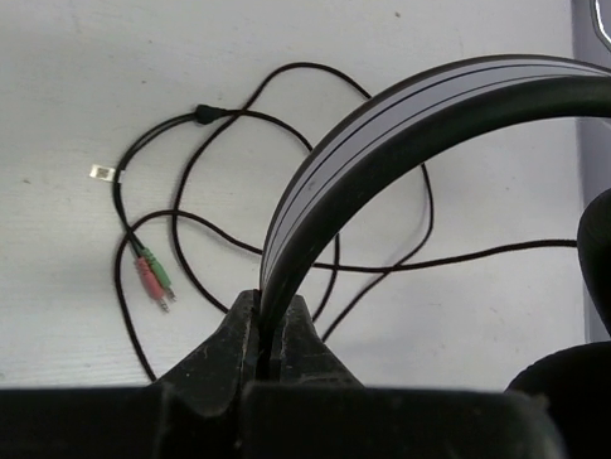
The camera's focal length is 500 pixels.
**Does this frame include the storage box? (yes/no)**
no

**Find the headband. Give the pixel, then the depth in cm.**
column 403, row 117, 10.8 cm

